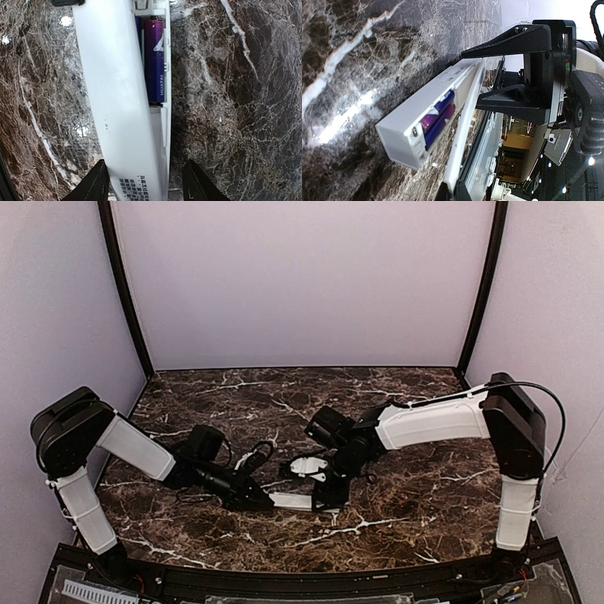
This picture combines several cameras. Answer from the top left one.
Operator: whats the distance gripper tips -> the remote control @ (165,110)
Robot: Approximately 3.9 centimetres.
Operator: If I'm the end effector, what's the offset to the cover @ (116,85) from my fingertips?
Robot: Left 1.3 centimetres / up 5.4 centimetres / forward 0.3 centimetres.
